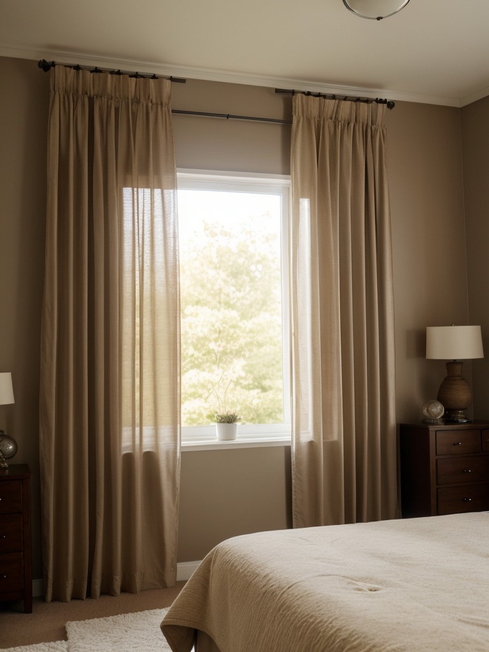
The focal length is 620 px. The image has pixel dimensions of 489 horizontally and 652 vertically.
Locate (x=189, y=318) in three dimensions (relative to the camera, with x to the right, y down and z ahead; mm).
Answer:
(-354, -47, 3998)

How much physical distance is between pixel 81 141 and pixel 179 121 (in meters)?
0.65

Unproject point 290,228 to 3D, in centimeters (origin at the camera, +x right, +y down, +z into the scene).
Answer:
(30, -64, 408)

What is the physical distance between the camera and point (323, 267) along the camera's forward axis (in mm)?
4004

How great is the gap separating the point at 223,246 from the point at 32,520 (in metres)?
2.03

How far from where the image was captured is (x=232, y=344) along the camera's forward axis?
13.3 feet

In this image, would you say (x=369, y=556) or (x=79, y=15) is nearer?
(x=369, y=556)

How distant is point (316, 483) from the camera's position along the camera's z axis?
12.7ft

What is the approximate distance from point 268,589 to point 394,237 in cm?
302

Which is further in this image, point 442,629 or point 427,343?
point 427,343

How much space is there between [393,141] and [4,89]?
255cm

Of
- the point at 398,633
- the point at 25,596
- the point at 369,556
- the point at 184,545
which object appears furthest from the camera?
the point at 184,545

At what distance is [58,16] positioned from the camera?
127 inches

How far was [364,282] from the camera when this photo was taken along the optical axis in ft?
13.3

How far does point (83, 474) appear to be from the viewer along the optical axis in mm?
3447

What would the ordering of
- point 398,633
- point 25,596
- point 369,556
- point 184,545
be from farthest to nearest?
point 184,545 > point 25,596 > point 369,556 > point 398,633

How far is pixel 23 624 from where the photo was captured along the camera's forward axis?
9.94 ft

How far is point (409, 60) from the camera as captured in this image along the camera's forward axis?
3.83 m

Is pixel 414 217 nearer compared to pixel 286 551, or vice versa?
pixel 286 551

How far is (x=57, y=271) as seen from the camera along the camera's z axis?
3504 mm

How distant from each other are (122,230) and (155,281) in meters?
0.35

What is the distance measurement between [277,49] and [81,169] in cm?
134

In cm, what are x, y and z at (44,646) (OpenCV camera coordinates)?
(-88, 141, 274)
